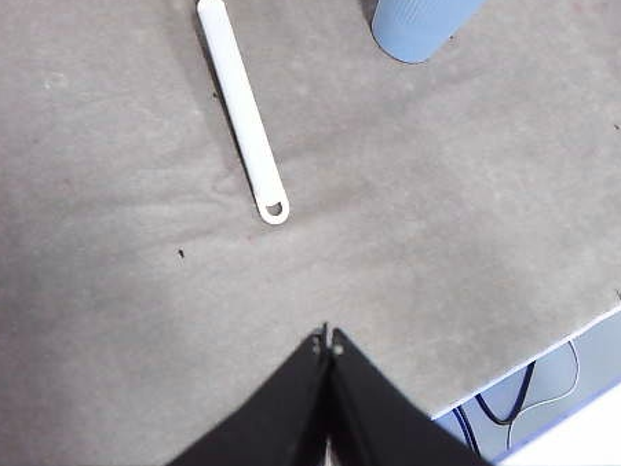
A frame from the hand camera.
the point at (171, 83)/the point at (566, 43) farther from lens - The point at (566, 43).
the point at (296, 57) depth (from camera) - 0.46 m.
depth of the point at (189, 22) - 0.45 m.
line length the point at (489, 348) to the point at (404, 227) - 0.10 m.
the point at (353, 318) depth (from camera) - 0.39 m.
